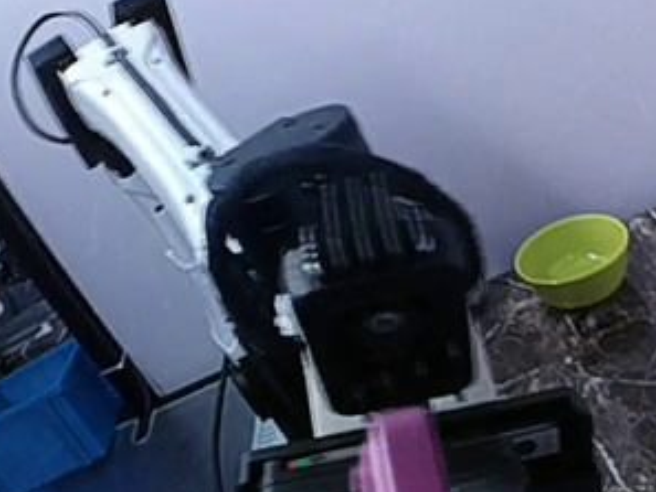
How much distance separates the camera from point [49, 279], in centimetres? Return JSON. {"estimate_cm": 84.0}
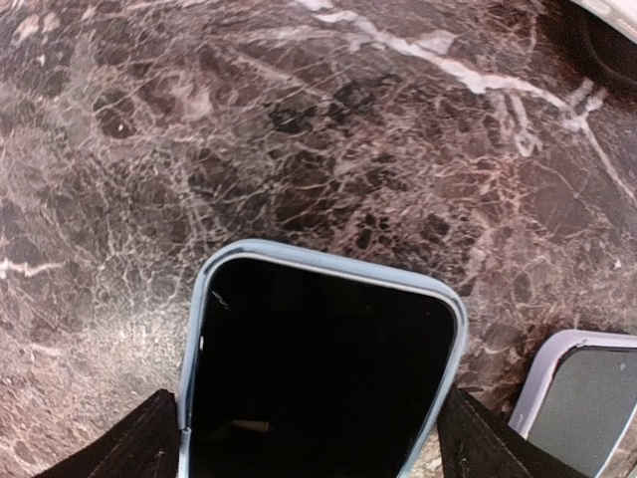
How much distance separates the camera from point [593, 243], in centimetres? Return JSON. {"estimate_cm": 9.6}
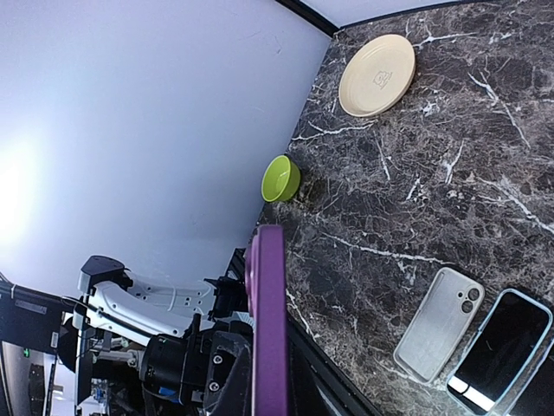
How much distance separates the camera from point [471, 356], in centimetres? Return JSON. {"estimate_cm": 27.0}
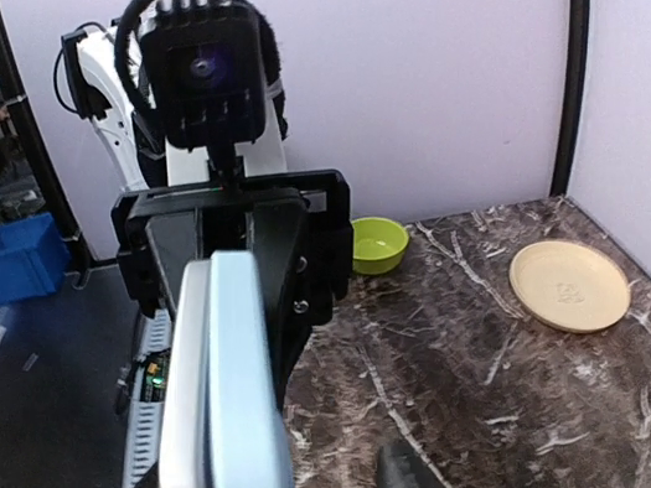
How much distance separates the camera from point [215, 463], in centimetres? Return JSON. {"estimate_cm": 6.5}
